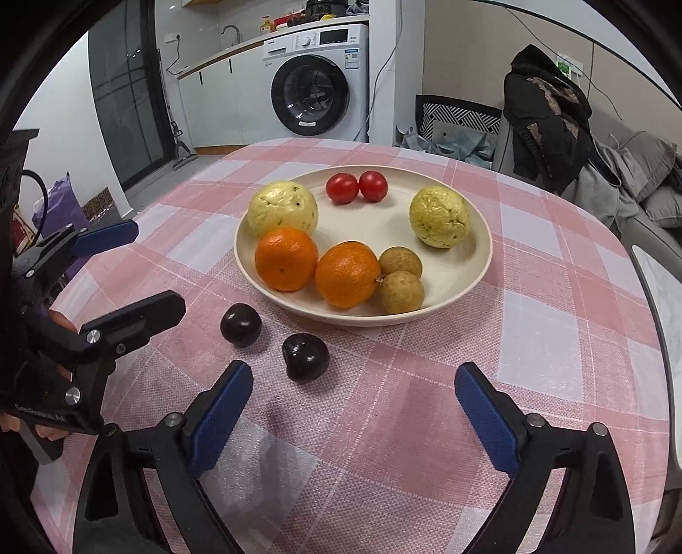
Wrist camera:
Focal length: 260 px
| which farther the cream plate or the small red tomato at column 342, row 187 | The small red tomato. |
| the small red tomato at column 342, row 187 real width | 3.2 cm. |
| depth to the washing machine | 103.1 cm. |
